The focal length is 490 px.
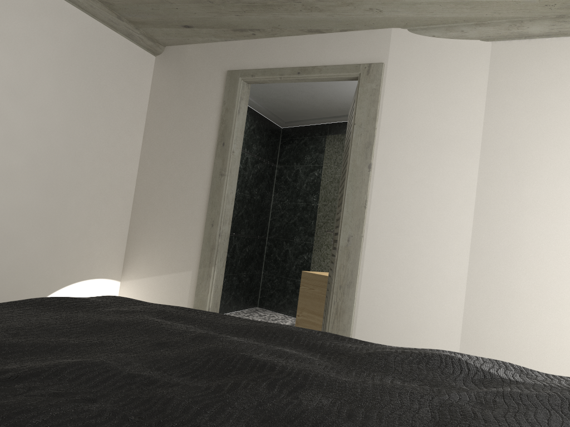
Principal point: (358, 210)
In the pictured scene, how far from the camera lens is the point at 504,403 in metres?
1.21

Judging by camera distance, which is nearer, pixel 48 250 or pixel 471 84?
pixel 471 84

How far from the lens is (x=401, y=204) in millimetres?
3527

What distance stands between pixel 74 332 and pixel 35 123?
282 cm

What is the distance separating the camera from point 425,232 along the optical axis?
11.4 ft

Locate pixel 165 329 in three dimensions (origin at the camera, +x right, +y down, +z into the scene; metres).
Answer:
(-0.60, 0.37, 1.51)

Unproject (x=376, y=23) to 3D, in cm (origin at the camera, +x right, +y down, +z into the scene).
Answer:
(14, -140, 364)

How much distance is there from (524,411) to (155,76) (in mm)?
4572

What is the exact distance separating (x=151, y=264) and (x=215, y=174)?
3.42 ft

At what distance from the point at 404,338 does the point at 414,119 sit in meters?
1.58

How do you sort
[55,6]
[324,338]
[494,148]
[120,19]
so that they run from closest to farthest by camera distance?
[324,338] < [494,148] < [55,6] < [120,19]

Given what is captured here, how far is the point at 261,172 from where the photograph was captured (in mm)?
7108

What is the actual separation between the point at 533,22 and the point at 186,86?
9.89 ft

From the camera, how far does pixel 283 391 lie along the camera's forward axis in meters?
1.06

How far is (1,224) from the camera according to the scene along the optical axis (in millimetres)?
3370

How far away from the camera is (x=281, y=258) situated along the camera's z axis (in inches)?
284

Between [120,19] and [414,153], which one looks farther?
[120,19]

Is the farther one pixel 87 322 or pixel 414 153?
pixel 414 153

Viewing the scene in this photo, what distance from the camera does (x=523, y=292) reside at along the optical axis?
3.20m

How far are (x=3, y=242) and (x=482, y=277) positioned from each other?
3.33 meters

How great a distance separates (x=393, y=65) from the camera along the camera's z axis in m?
3.65

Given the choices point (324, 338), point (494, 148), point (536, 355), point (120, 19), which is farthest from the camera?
point (120, 19)

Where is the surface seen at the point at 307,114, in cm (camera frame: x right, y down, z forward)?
(-69, -132, 670)
